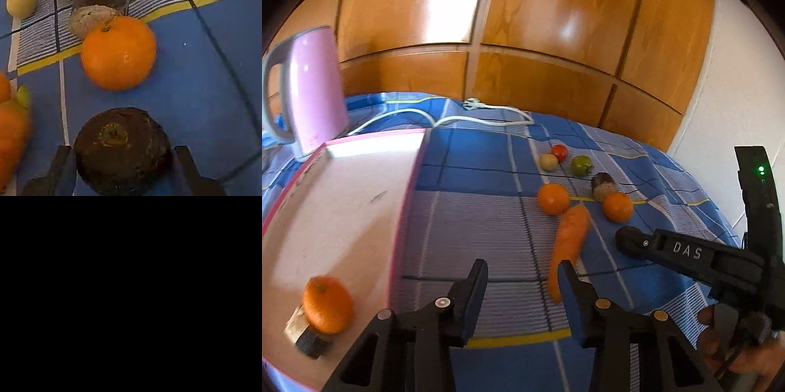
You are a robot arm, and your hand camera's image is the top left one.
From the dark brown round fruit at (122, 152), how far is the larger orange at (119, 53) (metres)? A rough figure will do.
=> 0.05 m
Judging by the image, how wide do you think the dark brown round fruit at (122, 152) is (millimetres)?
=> 39 mm
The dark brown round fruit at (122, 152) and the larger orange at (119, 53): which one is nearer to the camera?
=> the dark brown round fruit
